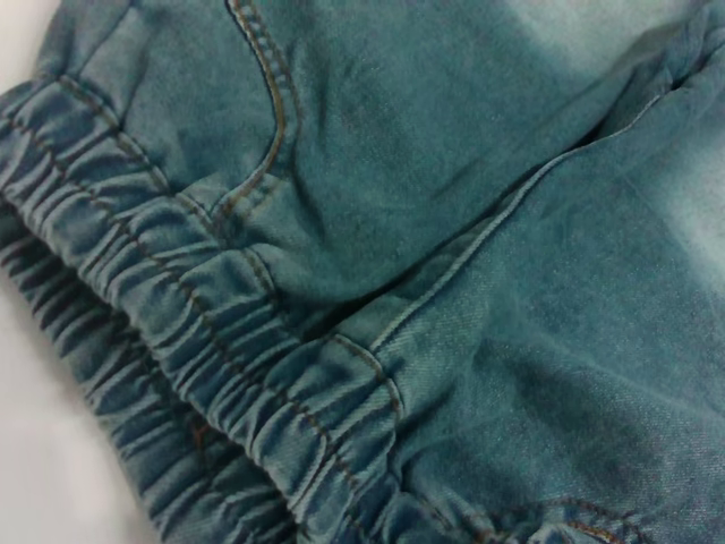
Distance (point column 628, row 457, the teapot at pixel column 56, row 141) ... No teapot in view.
